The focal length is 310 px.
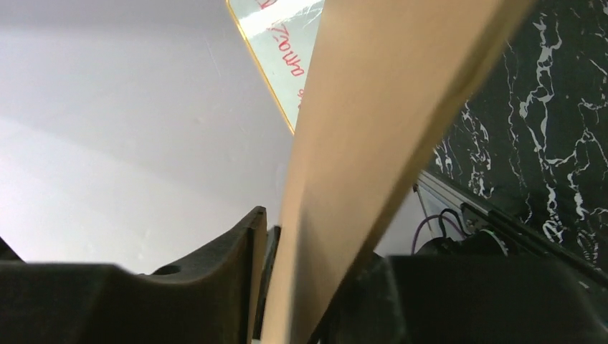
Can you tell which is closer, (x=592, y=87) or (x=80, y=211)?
(x=592, y=87)

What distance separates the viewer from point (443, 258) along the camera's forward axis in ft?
0.112

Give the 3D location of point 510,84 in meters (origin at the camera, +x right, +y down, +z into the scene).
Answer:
(0.231, -0.102, 0.346)

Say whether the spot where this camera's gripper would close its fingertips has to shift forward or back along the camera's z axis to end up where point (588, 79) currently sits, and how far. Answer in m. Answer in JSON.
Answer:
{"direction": "forward", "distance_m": 0.113}

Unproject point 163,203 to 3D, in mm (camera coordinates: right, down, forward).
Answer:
(-336, 69, 740)

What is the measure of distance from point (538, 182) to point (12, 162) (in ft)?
3.078

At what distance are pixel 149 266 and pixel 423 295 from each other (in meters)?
0.894

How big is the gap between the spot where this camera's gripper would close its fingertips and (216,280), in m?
0.086

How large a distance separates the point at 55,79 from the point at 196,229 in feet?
1.410

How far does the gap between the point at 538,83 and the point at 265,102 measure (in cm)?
50.2

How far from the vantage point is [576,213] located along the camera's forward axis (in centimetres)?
34.2

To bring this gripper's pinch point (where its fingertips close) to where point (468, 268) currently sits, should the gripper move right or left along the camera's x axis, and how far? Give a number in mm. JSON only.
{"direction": "right", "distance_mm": 25}

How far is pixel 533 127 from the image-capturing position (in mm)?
342

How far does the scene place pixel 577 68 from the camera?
0.266 m

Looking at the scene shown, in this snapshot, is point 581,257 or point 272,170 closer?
point 581,257

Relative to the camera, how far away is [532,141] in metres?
0.355

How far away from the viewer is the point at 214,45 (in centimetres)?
63.0

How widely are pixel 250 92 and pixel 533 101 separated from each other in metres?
0.512

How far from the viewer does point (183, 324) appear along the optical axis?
0.170 ft

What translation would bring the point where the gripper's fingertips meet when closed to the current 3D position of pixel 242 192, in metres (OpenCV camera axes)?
(-0.143, 0.025, 0.612)

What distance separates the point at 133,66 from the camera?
2.034 ft

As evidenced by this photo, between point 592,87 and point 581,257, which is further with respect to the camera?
point 581,257

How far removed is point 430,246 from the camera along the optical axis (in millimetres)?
535

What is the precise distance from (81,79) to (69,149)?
15.3cm

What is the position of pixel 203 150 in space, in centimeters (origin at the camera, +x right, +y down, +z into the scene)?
(-22.9, -5.5, 70.8)

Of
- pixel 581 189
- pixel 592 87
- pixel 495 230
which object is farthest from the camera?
pixel 495 230

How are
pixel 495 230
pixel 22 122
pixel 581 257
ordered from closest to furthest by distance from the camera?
1. pixel 581 257
2. pixel 495 230
3. pixel 22 122
